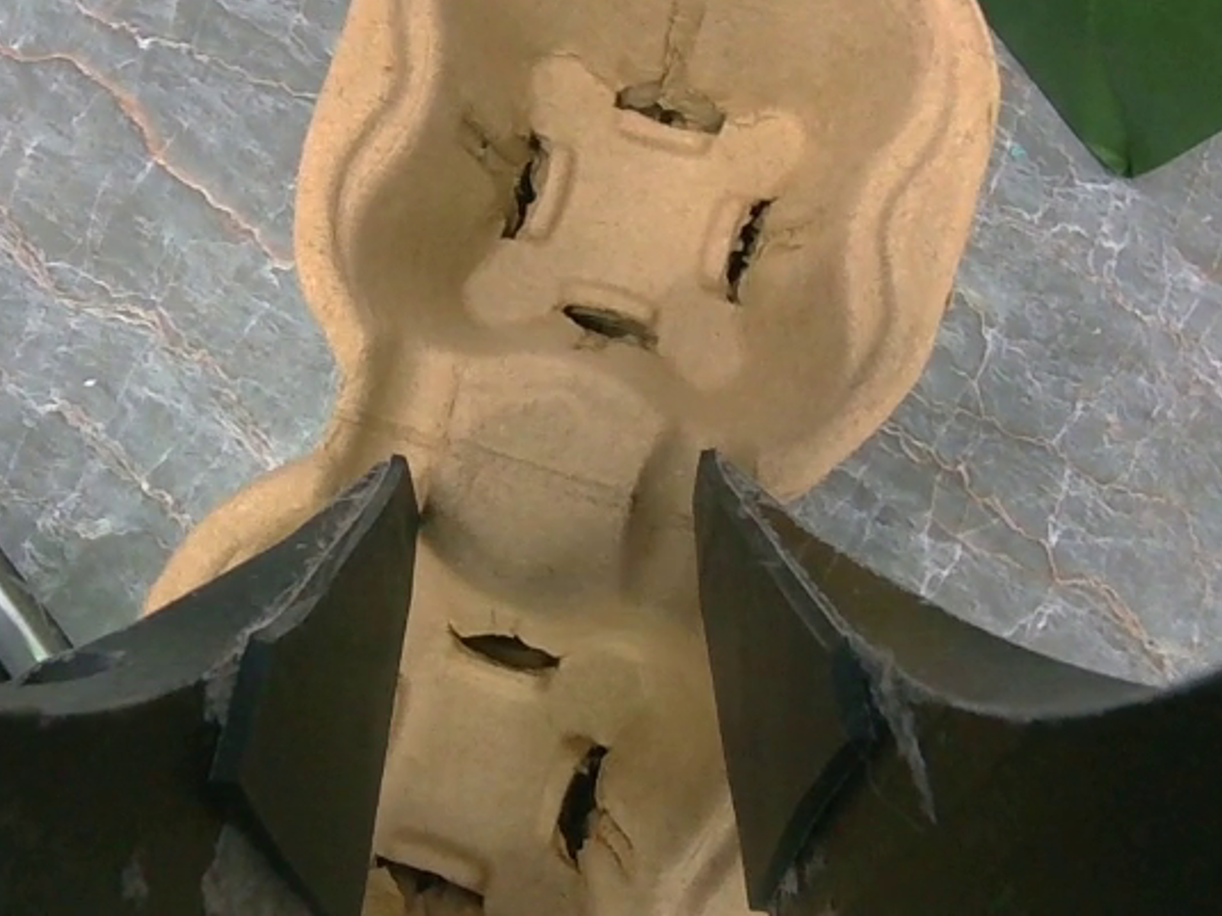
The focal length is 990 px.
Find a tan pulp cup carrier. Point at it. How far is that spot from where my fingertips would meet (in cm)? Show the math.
Where the fingertips would meet: pixel (553, 482), depth ~ 15.0 cm
Tan pulp cup carrier: pixel (652, 133), depth ~ 19.7 cm
Ahead = object depth - fingertip depth = 19.7 - 15.0 = 4.7 cm
Right of the fingertips ~ 1.9 cm
Down from the fingertips ~ -6.4 cm
Distance = sqrt(ahead**2 + right**2 + down**2) = sqrt(4.7**2 + 1.9**2 + (-6.4)**2) = 8.2 cm
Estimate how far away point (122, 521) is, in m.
0.234
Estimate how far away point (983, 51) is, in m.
0.156
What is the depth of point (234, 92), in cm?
24.5
